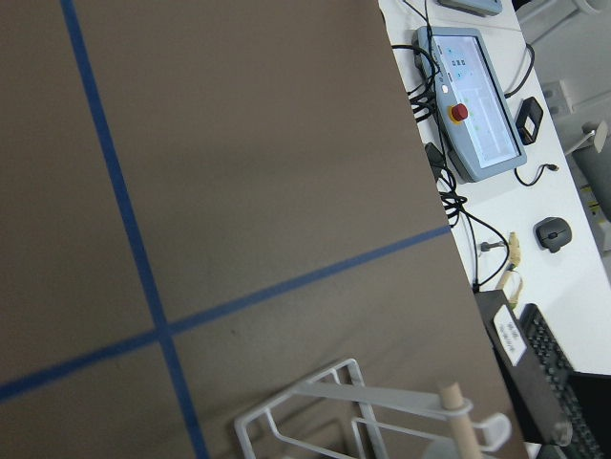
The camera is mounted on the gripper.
Q: So how far away from us is the surface at (519, 179) in this picture (inches)? Digits only.
A: 37.0
Q: Please tell me the depth of the surface at (9, 146) as seen from the camera. Report lengths in inches. Digits only.
A: 12.2
Q: Is the surface at (473, 155) set back farther from the camera than the surface at (82, 266)? Answer yes or no.
A: Yes
Q: Okay, how far behind the surface at (424, 368) does the surface at (518, 228) sit (inches)? Digits only.
A: 15.2
Q: Are the camera and the surface at (563, 202) separated by more than 100 inches? Answer yes or no.
A: No
